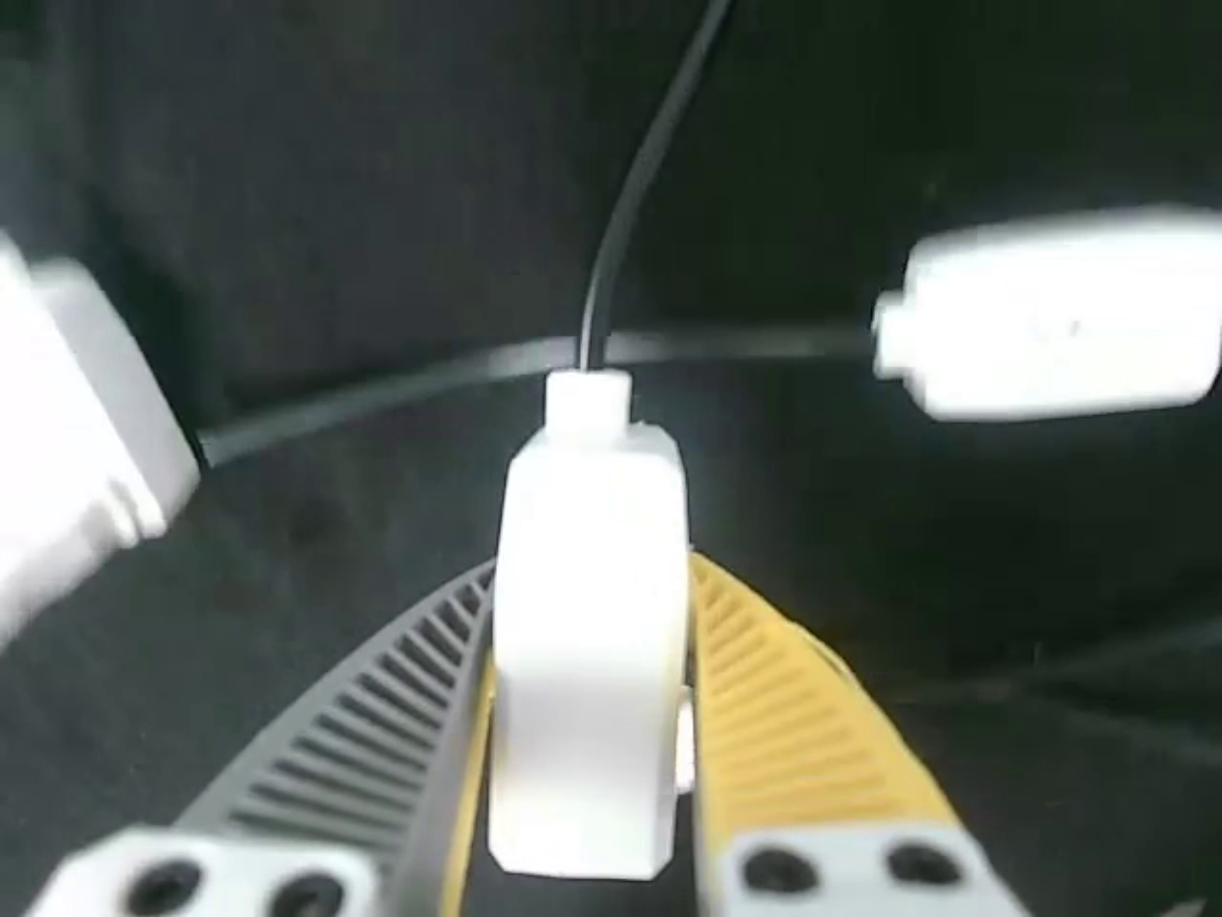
(1) Where along the depth axis is the white cabled block, counting from the camera? Answer in a sentence.
Solution: It's about 10.8cm away.
(2) With the gripper opened to 5.3cm, will the white cabled block fit between the fingers?
Solution: Yes.
(3) Could you tell me how long the white cabled block is in the real world? Tell me briefly.
Solution: About 6.7cm.
